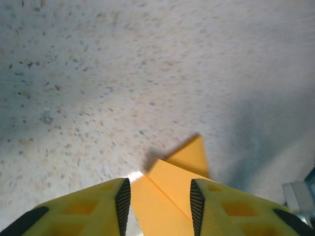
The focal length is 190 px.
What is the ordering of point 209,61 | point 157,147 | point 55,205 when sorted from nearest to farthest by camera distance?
point 55,205 < point 157,147 < point 209,61

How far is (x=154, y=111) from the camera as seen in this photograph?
0.559ft

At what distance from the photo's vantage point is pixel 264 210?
61 millimetres

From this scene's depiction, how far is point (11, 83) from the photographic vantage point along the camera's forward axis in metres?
0.11

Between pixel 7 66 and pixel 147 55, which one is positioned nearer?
pixel 7 66

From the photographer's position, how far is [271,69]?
30.9cm

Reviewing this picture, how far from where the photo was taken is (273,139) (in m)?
0.34

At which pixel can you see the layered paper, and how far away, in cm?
(177, 172), 19.1 cm

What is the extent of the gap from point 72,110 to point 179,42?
11.5 cm

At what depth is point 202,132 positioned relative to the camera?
0.22 meters

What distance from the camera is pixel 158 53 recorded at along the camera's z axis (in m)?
0.17

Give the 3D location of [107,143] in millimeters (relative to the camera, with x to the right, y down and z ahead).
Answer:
(-38, 19, 146)

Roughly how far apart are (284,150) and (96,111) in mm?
396

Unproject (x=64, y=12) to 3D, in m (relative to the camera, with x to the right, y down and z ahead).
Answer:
(-0.058, -0.066, 0.118)

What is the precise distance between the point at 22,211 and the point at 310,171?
0.67 metres

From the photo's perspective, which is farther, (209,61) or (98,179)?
(209,61)

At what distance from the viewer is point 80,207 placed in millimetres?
70

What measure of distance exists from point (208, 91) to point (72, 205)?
18.1cm
